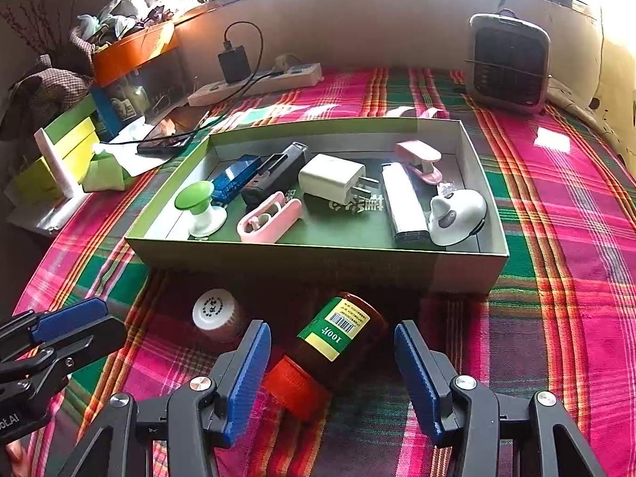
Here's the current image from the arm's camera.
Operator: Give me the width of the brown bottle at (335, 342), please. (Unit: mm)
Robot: 27
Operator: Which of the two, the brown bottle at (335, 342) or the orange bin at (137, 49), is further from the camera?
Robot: orange bin
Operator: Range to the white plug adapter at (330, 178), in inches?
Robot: 7.8
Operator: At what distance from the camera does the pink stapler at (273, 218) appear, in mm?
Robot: 183
